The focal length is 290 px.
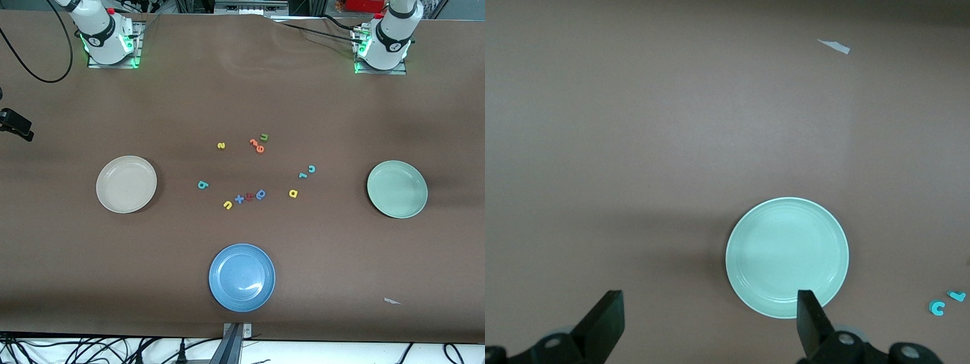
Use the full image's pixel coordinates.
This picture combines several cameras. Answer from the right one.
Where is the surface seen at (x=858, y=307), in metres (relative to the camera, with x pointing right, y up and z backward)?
(0.220, -0.211, -0.499)

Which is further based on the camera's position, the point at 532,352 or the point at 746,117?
the point at 746,117

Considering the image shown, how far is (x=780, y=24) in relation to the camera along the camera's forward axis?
1.547ft

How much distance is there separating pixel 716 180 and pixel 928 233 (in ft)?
1.222

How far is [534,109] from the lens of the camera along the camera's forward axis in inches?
18.50

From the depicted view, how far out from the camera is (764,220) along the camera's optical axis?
0.480 meters

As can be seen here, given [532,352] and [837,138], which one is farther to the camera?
[837,138]

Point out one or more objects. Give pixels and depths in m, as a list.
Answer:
- empty green plate [787, 257]: 0.486 m

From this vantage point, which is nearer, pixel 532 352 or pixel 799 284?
pixel 532 352

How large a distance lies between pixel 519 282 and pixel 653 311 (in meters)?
0.228

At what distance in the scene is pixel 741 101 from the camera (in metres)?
0.477

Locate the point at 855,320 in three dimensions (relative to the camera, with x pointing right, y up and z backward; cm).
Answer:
(21.5, -23.2, -50.0)

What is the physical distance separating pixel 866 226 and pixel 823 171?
0.118 m

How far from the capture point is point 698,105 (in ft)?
1.560

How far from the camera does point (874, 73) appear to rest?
479 millimetres

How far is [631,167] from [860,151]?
1.240 ft

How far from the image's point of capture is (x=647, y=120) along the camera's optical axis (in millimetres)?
475

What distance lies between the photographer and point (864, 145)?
1.591ft
